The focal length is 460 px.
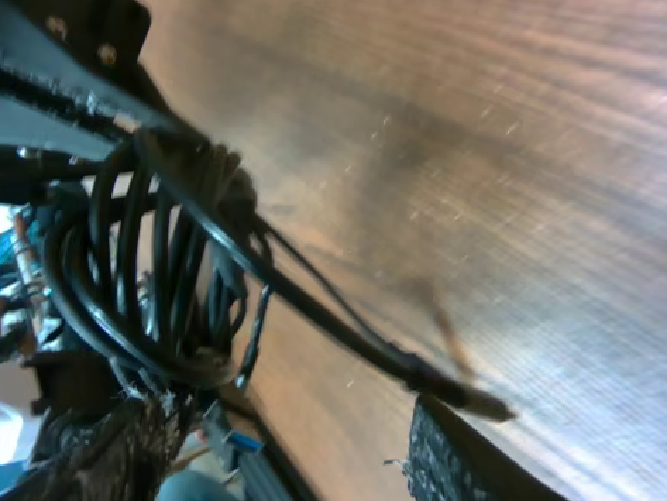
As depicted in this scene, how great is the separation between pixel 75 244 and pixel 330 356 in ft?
0.720

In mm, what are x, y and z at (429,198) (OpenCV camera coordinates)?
(44, -24, 215)

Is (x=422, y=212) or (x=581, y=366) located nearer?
(x=581, y=366)

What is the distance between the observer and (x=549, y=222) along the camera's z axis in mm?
176

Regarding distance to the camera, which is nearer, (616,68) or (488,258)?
(616,68)

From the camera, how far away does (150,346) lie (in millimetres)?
96

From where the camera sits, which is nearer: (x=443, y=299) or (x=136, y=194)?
(x=136, y=194)

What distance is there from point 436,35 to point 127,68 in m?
0.126

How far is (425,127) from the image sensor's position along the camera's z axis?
20.9 centimetres

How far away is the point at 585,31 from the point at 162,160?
0.141 metres

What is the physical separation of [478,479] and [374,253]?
7.38 inches

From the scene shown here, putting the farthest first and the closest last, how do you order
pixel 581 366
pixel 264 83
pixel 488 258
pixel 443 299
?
1. pixel 264 83
2. pixel 443 299
3. pixel 488 258
4. pixel 581 366

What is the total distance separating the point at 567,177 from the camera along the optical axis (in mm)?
168

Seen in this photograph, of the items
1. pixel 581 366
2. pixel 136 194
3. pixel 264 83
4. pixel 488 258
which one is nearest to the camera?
pixel 136 194

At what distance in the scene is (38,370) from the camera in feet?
1.133

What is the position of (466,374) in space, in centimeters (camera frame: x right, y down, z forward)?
(6.1, 5.7, 21.8)

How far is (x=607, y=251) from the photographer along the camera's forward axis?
163mm

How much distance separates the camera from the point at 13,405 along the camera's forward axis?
318mm

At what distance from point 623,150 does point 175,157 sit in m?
0.140

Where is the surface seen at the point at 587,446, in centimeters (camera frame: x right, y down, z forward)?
(9.5, 7.4, 18.0)

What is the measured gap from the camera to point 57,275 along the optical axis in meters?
0.094

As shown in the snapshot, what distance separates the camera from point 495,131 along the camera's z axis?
18.5cm

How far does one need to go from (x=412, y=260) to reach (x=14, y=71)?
7.00 inches
